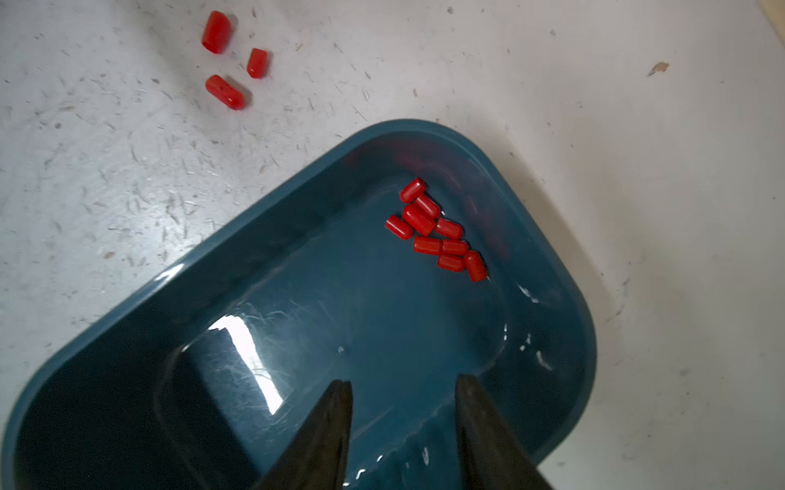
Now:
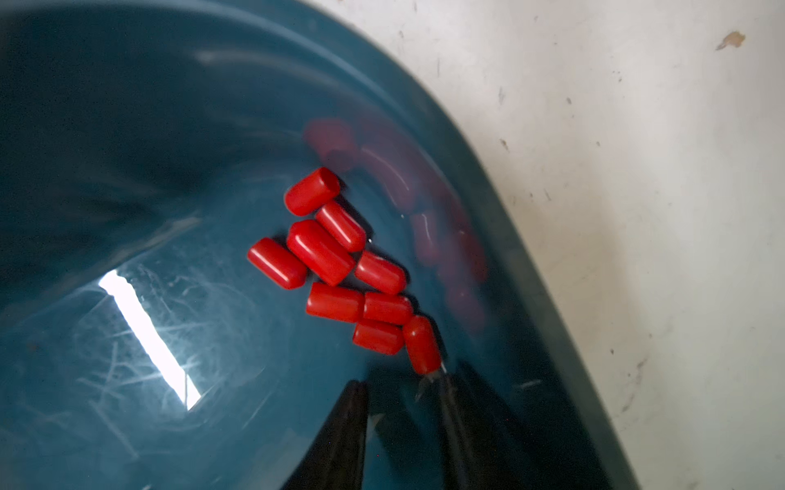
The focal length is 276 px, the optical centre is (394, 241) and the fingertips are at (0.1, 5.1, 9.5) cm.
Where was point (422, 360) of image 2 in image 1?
[475, 274]
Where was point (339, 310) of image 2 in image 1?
[430, 248]
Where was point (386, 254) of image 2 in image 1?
[450, 219]
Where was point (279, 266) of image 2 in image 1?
[399, 227]
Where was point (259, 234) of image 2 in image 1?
[384, 214]
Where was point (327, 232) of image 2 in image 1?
[421, 209]
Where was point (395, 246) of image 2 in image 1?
[455, 214]
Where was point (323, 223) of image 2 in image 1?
[418, 205]
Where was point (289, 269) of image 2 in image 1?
[404, 228]
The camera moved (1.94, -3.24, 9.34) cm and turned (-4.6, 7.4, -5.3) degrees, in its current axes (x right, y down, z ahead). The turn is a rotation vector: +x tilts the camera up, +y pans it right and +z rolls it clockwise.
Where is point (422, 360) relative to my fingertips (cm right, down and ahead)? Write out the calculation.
Match in image 1: (475, 274)
Lens distortion: small
Corrected for the turn = (475, 274) rotated by (4.6, -7.4, 5.3) degrees = (435, 257)
Shift in y = 257 - 360 = -103 px
Pixels from centre = 257 - 241 = 16 px
Depth = (focal length * move down - pixels from centre * move ahead) / shift = (276 * (-3.24) - 16 * 9.34) / (-103) = (-894.24 - 149.44) / (-103) = -1043.68 / (-103) = 10.1 cm
Right of the camera: about 1.0 cm
Down from the camera: about 4.1 cm
From the fingertips = (right, down, depth) - fingertips = (1.0, 4.1, 10.1) - (0.1, 5.1, 9.5) = (0.9, -1.0, 0.6) cm
Would the fingertips close on that exact spot? maybe
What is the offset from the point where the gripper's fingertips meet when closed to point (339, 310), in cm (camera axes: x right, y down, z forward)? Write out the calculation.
Match in image 1: (430, 248)
Lens distortion: small
Corrected for the turn = (430, 248) rotated by (4.6, -7.4, 5.3) degrees = (394, 227)
Shift in y = 227 - 310 = -83 px
Pixels from centre = 227 - 241 = -14 px
Depth = (focal length * move down - pixels from centre * move ahead) / shift = (276 * (-3.24) - (-14) * 9.34) / (-83) = (-894.24 - (-130.76)) / (-83) = -763.48 / (-83) = 9.2 cm
Right of the camera: about -1.8 cm
Down from the camera: about 2.1 cm
From the fingertips = (right, down, depth) - fingertips = (-1.8, 2.1, 9.2) - (0.1, 5.1, 9.5) = (-1.9, -3.0, -0.3) cm
Would the fingertips close on that exact spot? no
